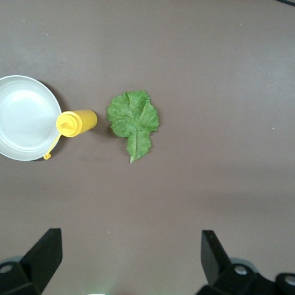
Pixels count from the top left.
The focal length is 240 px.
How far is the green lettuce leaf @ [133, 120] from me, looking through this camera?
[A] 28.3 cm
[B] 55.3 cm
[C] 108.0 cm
B
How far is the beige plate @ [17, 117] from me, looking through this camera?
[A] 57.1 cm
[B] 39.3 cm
A
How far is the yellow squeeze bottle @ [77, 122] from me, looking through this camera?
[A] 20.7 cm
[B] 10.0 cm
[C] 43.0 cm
C
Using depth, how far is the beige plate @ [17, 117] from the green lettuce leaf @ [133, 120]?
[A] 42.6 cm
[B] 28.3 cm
B
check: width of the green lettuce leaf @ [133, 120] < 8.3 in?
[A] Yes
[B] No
A
